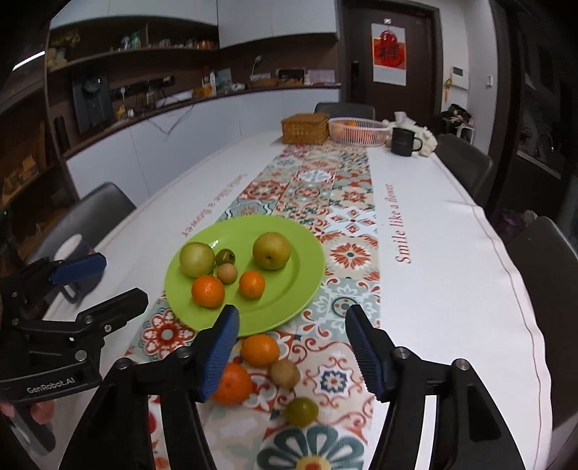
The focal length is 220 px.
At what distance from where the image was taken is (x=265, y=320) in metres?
0.224

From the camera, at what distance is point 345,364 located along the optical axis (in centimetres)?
19.7

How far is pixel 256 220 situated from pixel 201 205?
178 millimetres

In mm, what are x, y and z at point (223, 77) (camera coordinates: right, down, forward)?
(-705, -1751, 1698)

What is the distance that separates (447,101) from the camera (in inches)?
52.84

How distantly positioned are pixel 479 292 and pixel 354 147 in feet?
2.195

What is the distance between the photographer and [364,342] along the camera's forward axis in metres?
0.088

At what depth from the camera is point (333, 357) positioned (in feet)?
0.670

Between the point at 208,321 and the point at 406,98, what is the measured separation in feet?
7.925

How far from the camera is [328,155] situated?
2.163 feet

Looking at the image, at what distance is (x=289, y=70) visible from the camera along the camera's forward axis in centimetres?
154.2

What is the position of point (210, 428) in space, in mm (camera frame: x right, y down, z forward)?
(-77, 168, 148)

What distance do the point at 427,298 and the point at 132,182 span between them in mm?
1247

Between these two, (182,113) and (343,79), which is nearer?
(182,113)

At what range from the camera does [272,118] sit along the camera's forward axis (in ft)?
5.583

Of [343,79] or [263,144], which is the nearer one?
[263,144]

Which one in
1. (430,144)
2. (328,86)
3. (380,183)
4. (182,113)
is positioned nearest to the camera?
(380,183)

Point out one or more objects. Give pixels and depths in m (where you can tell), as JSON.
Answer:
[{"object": "small green fruit", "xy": [302, 411], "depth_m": 0.146}, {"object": "green plate", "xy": [289, 300], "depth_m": 0.243}, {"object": "white wire basket", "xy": [358, 131]}, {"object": "black mug", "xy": [404, 142], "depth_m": 0.639}, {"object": "small brown fruit", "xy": [285, 372], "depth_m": 0.174}, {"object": "wicker box", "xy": [305, 128], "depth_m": 0.732}]
